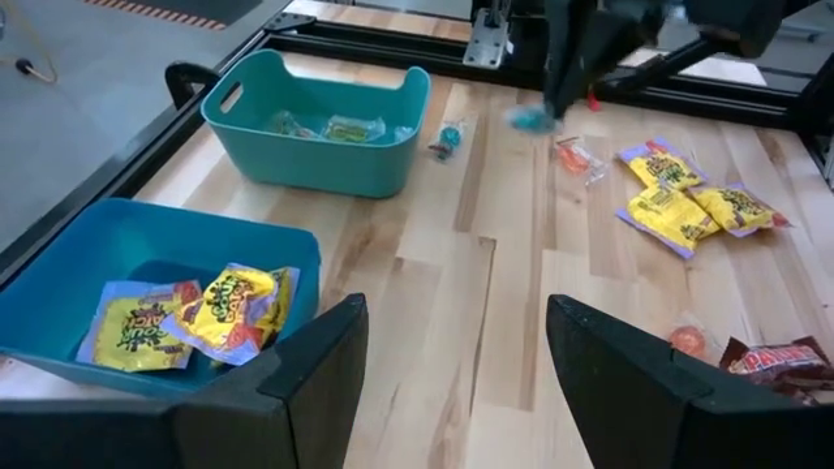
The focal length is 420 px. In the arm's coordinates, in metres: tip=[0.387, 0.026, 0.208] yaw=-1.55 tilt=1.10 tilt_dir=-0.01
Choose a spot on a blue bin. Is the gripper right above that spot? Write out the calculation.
Blue bin: at (78, 261)
Spot straight below the gripper: below the picture
Error right in the picture ≈ -0.258 m
Error up in the picture ≈ 0.138 m
Picture right, in the arm's axes = (cos(yaw), sin(yaw)) = (cos(-1.55), sin(-1.55)) = (0.021, -1.000)
Picture up, in the arm's axes = (-sin(yaw), cos(yaw)) = (1.000, 0.021)
Move = error right · picture right + error up · picture up = -0.258 · (0.021, -1.000) + 0.138 · (1.000, 0.021) = (0.133, 0.261) m
New position = tip + move = (0.387, 0.026) + (0.133, 0.261) = (0.520, 0.287) m
Length of the move = √(0.133² + 0.261²) = 0.293 m
Lined up (within 0.02 m)? 0.293 ≥ 0.02, so no
